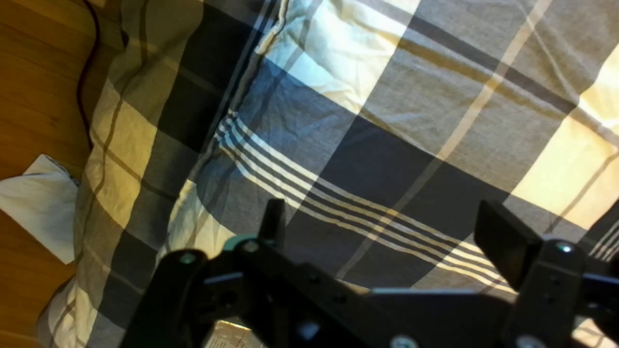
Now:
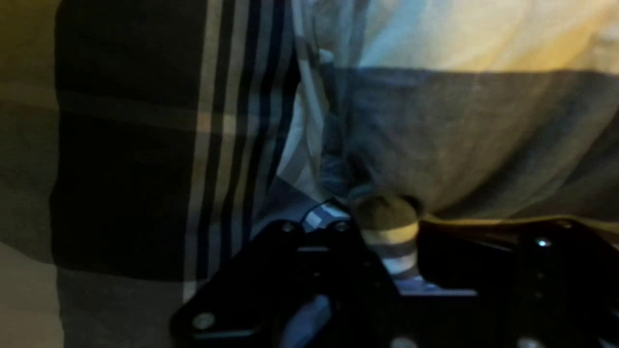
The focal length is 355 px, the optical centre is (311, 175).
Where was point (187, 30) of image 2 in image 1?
[231, 62]
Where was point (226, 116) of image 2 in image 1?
[235, 97]
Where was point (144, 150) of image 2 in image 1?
[202, 98]
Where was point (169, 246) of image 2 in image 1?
[200, 136]
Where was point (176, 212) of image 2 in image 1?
[206, 125]
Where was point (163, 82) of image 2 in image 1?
[216, 77]
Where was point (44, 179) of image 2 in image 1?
[162, 94]
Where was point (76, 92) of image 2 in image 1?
[185, 68]
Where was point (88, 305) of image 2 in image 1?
[162, 147]
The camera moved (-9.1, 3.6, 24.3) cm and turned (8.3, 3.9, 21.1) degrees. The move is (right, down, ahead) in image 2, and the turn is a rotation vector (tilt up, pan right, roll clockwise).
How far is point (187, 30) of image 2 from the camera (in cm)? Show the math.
Match in image 1: (231, 62)
Lens distortion: small
With the camera's turn undone = (231, 62) rotated by (-8.3, -3.9, -21.1) degrees = (182, 154)
Parallax in y = 154 - 30 = 124 px
Pixels from centre = 154 - 175 = -21 px
Depth = (focal length · move down - pixels from centre · move ahead) / parallax = (355 · 3.6 - (-21) · 24.3) / 124 = (1278 - (-510.3)) / 124 = 1788.3 / 124 = 14.4 cm
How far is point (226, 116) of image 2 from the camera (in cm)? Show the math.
Match in image 1: (235, 97)
Lens distortion: small
With the camera's turn undone = (235, 97) rotated by (-8.3, -3.9, -21.1) degrees = (197, 184)
Parallax in y = 184 - 116 = 68 px
Pixels from centre = 184 - 175 = 9 px
Depth = (focal length · move down - pixels from centre · move ahead) / parallax = (355 · 3.6 - 9 · 24.3) / 68 = (1278 - 218.7) / 68 = 1059.3 / 68 = 15.6 cm
